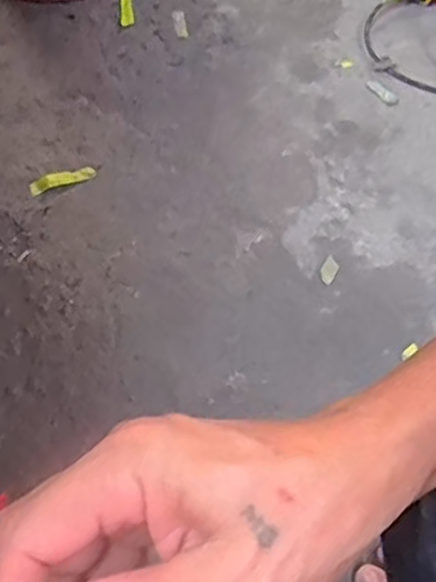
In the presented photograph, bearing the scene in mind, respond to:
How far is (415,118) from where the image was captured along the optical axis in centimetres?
93.5

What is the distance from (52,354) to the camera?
77.1 cm

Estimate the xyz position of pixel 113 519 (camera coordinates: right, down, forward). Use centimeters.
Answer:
(-3.2, 6.9, 21.2)

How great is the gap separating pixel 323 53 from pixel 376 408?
2.745 ft

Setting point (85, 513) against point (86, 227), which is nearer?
point (85, 513)

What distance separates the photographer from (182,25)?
1008mm

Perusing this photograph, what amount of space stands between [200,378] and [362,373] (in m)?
0.181

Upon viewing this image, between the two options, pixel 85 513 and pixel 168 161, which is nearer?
pixel 85 513

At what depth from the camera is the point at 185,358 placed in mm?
778

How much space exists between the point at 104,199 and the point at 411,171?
39.5 centimetres

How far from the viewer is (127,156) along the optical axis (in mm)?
897

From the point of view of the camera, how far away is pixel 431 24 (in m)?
1.027

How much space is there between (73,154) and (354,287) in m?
0.397

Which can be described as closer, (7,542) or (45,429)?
(7,542)

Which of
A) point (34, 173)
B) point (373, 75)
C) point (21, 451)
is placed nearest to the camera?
point (21, 451)

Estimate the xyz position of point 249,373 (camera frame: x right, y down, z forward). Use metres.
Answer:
(0.034, 0.091, 0.777)

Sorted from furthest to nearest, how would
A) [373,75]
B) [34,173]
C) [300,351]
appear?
1. [373,75]
2. [34,173]
3. [300,351]

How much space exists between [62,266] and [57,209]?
0.083m

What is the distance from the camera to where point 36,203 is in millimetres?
857

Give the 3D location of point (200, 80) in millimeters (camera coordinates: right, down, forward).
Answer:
(-25, -299, 966)

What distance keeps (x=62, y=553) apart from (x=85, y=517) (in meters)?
0.012

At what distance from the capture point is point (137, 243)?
0.838m

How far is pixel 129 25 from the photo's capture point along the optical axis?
39.65 inches
